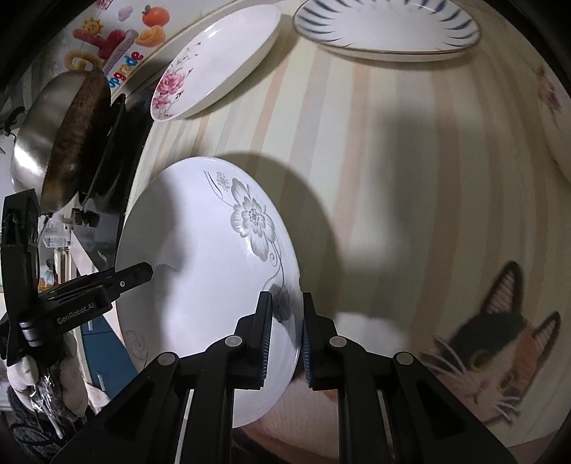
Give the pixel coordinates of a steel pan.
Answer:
(60, 135)

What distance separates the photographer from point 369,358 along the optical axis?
2.48 inches

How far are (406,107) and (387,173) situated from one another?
0.055 metres

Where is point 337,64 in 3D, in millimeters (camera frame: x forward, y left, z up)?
(138, -45, 152)

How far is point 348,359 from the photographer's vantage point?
64mm

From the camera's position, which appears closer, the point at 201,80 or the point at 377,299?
the point at 377,299

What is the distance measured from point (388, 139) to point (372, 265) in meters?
0.081

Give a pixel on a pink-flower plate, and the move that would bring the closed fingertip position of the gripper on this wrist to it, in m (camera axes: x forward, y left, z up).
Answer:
(213,64), offset (0.086, 0.098, 0.279)

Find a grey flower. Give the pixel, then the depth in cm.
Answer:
(253, 217), 13.5 cm

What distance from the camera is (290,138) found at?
152mm

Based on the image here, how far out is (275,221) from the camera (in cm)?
10.2

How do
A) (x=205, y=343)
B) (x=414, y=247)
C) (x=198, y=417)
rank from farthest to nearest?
(x=205, y=343), (x=414, y=247), (x=198, y=417)

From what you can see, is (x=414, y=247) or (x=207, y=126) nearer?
(x=414, y=247)

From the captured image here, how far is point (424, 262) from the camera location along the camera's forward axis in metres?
0.108

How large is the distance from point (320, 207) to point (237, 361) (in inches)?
4.03

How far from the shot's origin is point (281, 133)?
0.512 feet

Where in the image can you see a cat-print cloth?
[492, 338]

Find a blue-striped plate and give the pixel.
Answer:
[385,28]

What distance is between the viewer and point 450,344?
0.308 ft

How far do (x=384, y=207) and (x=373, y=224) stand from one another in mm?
13

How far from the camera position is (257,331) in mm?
79

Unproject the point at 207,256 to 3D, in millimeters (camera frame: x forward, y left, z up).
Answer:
(158, 58, -10)
